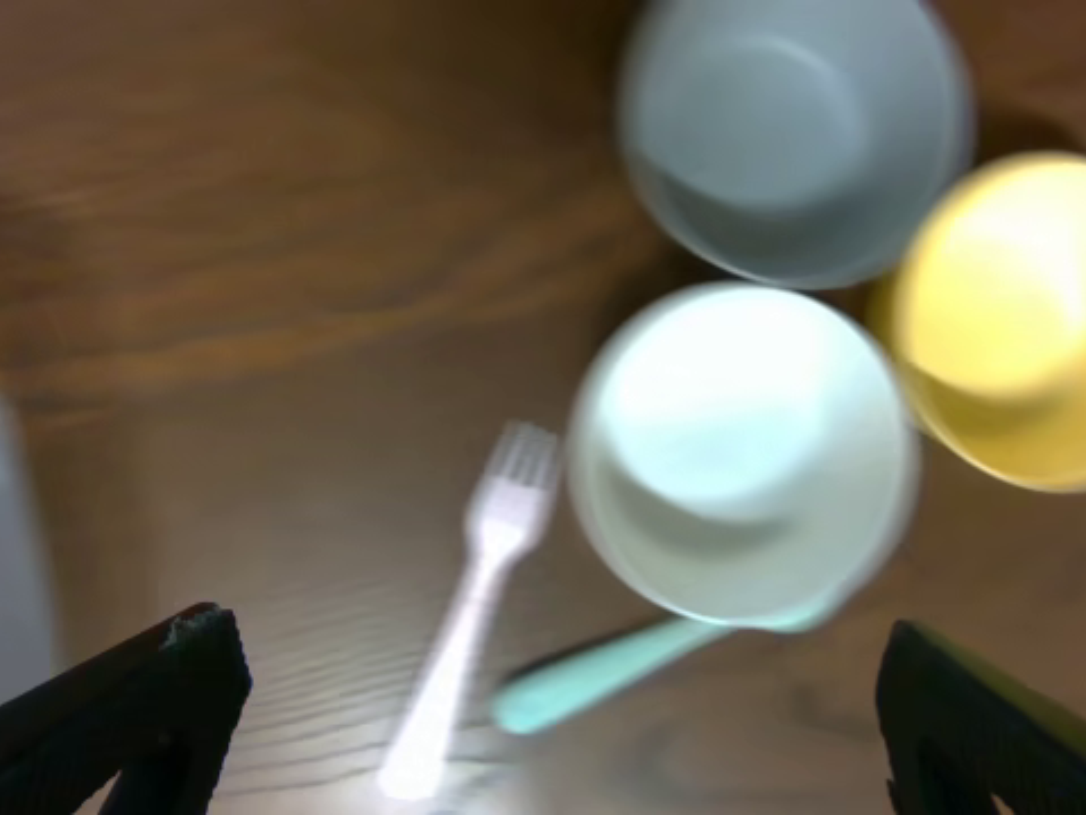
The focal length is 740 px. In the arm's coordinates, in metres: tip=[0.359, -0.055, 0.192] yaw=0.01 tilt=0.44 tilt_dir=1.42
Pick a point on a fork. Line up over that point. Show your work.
Fork: pixel (507, 510)
Where the gripper would land: (515, 497)
Error right in the picture: about -0.003 m
Error up in the picture: about -0.005 m
Picture right, in the arm's axes = (cos(yaw), sin(yaw)) = (cos(0.01), sin(0.01)) = (1.000, 0.010)
Picture up, in the arm's axes = (-sin(yaw), cos(yaw)) = (-0.010, 1.000)
Move = error right * picture right + error up * picture up = -0.003 * (1.000, 0.010) + (-0.005) * (-0.010, 1.000) = (-0.003, -0.005) m
New position = tip + move = (0.359, -0.055) + (-0.003, -0.005) = (0.356, -0.060) m
Distance to move = sqrt((-0.003)^2 + (-0.005)^2) = 0.006 m
Already lined up (within 0.02 m)? 0.006 < 0.02, so yes
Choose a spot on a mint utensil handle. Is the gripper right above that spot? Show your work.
Mint utensil handle: pixel (548, 693)
Where the gripper would land: (515, 497)
Error right in the picture: about 0.014 m
Error up in the picture: about -0.081 m
Picture right, in the arm's axes = (cos(yaw), sin(yaw)) = (cos(0.01), sin(0.01)) = (1.000, 0.010)
Picture up, in the arm's axes = (-sin(yaw), cos(yaw)) = (-0.010, 1.000)
Move = error right * picture right + error up * picture up = 0.014 * (1.000, 0.010) + (-0.081) * (-0.010, 1.000) = (0.015, -0.081) m
New position = tip + move = (0.359, -0.055) + (0.015, -0.081) = (0.374, -0.136) m
Distance to move = sqrt(0.015^2 + (-0.081)^2) = 0.082 m
Lined up (within 0.02 m)? 0.082 >= 0.02, so no
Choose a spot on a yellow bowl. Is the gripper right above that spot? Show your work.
Yellow bowl: pixel (1046, 320)
Where the gripper would land: (515, 497)
Error right in the picture: about 0.225 m
Error up in the picture: about 0.074 m
Picture right, in the arm's axes = (cos(yaw), sin(yaw)) = (cos(0.01), sin(0.01)) = (1.000, 0.010)
Picture up, in the arm's axes = (-sin(yaw), cos(yaw)) = (-0.010, 1.000)
Move = error right * picture right + error up * picture up = 0.225 * (1.000, 0.010) + 0.074 * (-0.010, 1.000) = (0.224, 0.076) m
New position = tip + move = (0.359, -0.055) + (0.224, 0.076) = (0.583, 0.021) m
Distance to move = sqrt(0.224^2 + 0.076^2) = 0.237 m
Lined up (within 0.02 m)? 0.237 >= 0.02, so no
